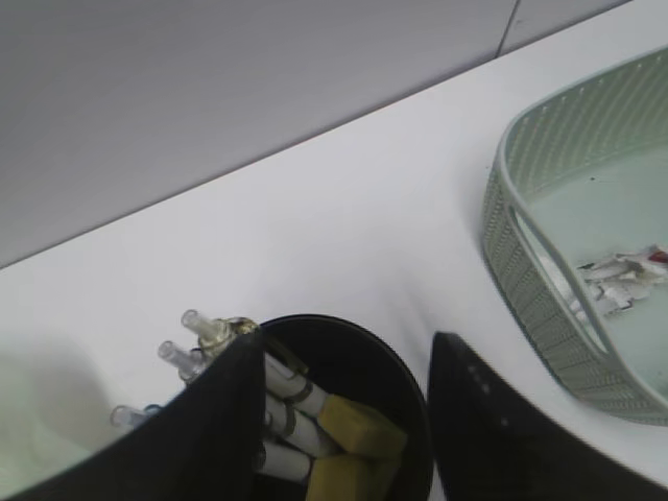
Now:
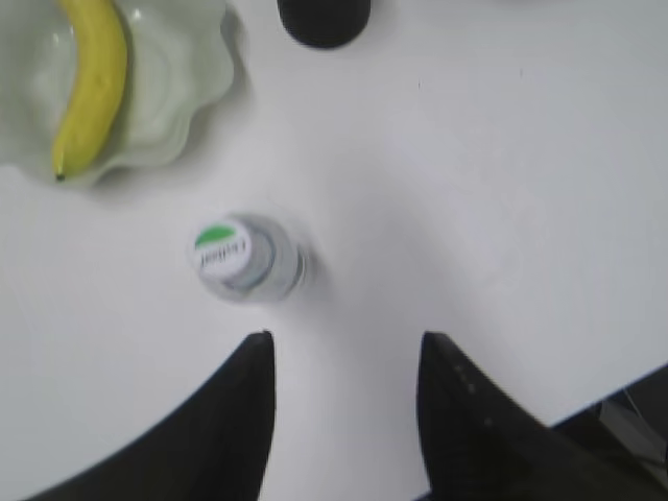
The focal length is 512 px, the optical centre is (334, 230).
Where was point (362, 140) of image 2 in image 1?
out of view
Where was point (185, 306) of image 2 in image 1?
out of view
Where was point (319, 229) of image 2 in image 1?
out of view
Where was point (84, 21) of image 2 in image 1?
out of view
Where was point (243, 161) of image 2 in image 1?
out of view
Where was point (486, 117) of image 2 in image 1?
out of view
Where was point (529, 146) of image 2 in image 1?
out of view
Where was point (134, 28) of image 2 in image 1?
out of view
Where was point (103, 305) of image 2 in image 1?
out of view
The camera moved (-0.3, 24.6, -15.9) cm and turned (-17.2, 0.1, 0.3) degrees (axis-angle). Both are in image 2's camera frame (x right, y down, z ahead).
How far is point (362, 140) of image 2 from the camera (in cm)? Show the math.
Match in image 1: out of view, so can't triangulate
Depth ≈ 42.2 cm
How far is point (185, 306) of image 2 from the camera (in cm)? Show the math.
Match in image 1: out of view, so can't triangulate
Depth ≈ 40.6 cm
